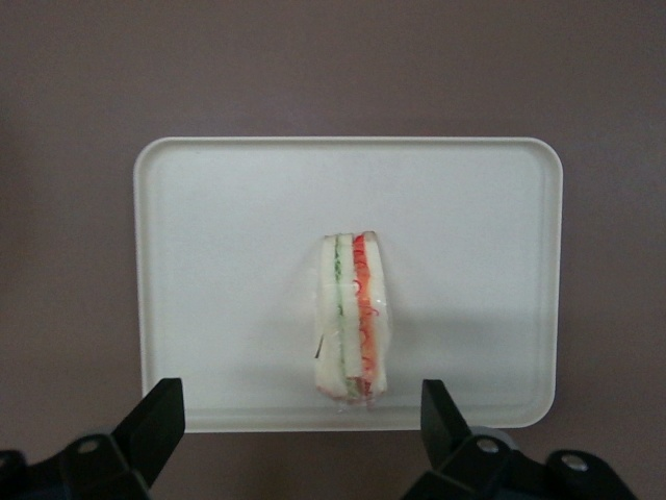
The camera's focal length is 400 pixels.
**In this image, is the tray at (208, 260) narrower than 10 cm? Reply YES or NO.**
NO.

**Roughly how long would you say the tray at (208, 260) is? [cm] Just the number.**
38.6

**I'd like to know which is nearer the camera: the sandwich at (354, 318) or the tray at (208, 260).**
sandwich

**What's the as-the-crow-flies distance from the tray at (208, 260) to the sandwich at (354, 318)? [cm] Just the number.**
14.9

